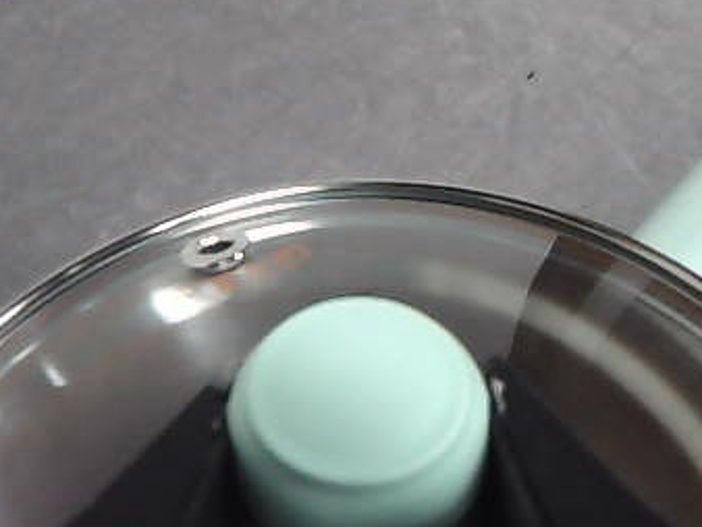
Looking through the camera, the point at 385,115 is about 437 mm away.
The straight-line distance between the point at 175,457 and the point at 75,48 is 425 mm.
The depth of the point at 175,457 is 98 mm.
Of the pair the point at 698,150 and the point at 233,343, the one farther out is the point at 698,150.
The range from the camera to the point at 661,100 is 433 mm.
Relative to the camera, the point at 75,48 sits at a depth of 482 mm.
